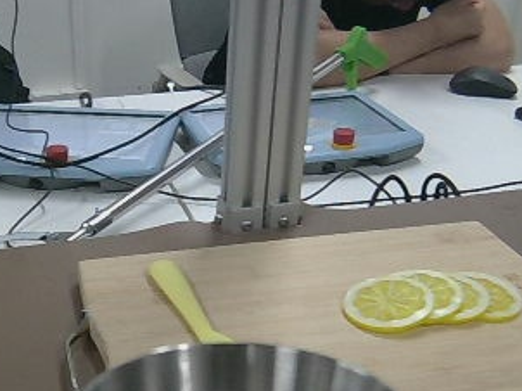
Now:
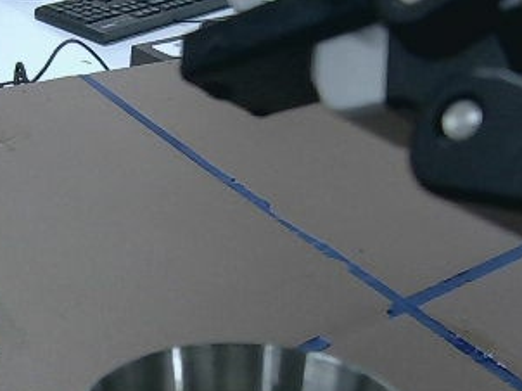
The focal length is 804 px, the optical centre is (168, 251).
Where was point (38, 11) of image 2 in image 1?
[520, 111]
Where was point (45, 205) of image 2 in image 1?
out of view
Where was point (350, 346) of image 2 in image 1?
out of view
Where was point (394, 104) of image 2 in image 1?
out of view
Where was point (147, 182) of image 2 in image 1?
out of view
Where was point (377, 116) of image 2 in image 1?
out of view
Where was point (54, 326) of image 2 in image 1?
out of view
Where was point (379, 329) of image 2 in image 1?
out of view
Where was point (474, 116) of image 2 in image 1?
out of view
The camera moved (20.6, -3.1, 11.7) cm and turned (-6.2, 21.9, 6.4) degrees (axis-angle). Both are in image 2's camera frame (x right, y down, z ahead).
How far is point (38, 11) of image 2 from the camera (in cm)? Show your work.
In image 1: (520, 111)
Lens distortion: small
With the camera's turn undone = (520, 111) rotated by (6.2, -21.9, -6.4) degrees = (176, 14)
Parallax in x = 176 − 38 = 138 px
Pixels from centre = 176 − 168 = 8 px
Depth = (focal length × move right − pixels from centre × move ahead) / parallax = (804 × 20.6 − 8 × 11.7) / 138 = (16562.4 − 93.6) / 138 = 16468.8 / 138 = 119.3 cm
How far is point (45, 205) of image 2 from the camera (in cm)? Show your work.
In image 1: out of view, so can't triangulate
Depth ≈ 56.0 cm
